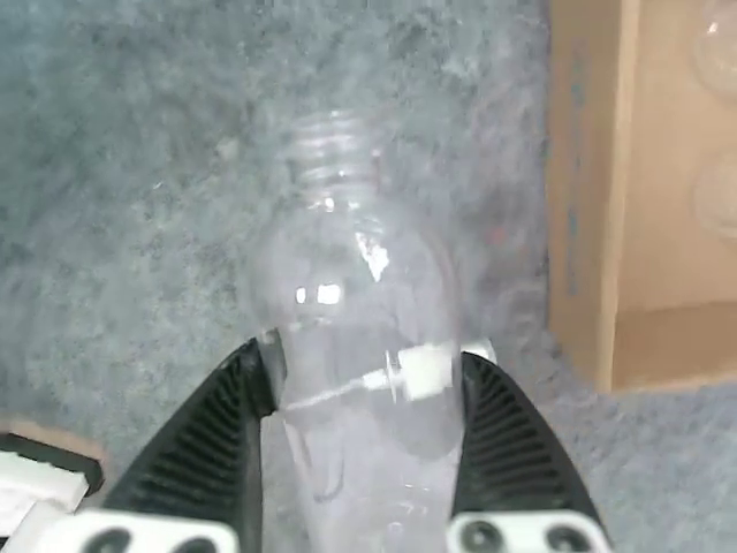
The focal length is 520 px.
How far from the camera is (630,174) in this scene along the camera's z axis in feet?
0.709

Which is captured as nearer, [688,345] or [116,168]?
[116,168]

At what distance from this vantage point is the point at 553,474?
8.9cm

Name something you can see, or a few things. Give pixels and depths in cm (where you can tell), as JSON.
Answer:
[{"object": "bottle", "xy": [347, 312]}, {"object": "box wall", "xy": [587, 196], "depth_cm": 18.3}]

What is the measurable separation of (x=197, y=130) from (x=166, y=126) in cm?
1.1

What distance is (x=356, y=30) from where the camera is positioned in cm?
19.1

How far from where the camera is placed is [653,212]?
8.75 inches

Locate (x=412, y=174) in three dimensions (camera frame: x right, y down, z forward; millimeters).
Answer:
(14, -42, 210)

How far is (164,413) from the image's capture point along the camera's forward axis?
23.9cm

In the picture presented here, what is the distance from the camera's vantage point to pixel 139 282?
0.217 m

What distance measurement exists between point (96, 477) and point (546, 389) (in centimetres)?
22.0

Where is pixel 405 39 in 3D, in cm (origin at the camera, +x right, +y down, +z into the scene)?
(1.0, -8.8, 19.3)

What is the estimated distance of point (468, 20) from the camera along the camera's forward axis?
0.632ft

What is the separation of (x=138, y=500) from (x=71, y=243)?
163 mm

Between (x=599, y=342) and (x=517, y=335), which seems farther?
(x=517, y=335)

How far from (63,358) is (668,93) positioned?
10.82 inches

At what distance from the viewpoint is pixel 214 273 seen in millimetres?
218
